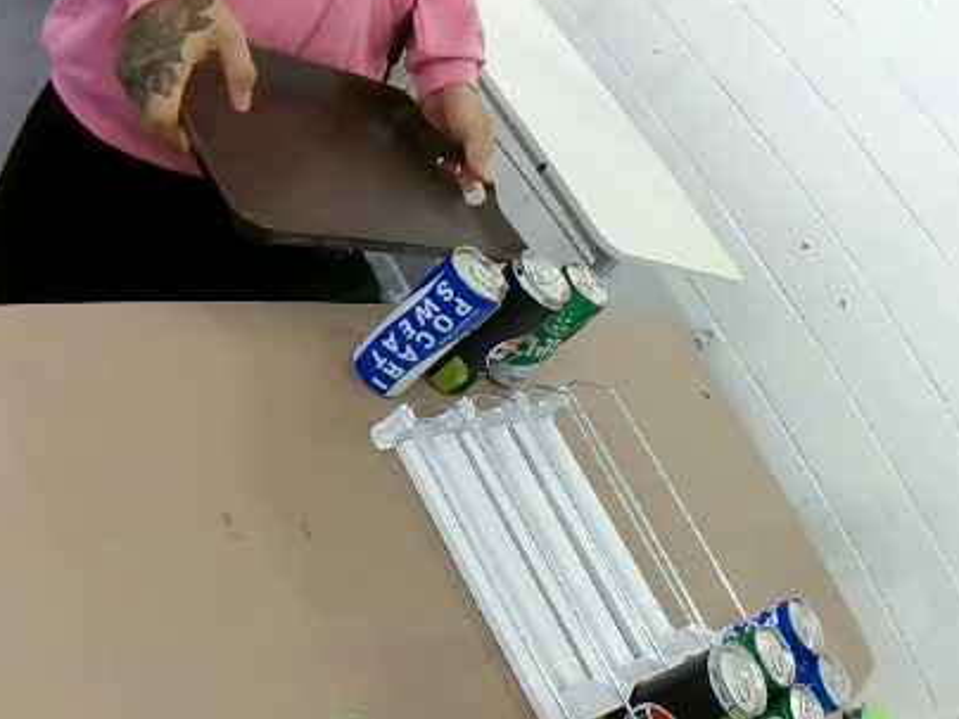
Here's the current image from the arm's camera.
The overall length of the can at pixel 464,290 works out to 5.4 in.
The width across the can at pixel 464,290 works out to 2.0 in.
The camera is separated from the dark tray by 30.5 in.
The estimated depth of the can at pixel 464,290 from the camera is 24.4 in.
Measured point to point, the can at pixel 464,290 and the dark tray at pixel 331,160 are 10.2 in apart.
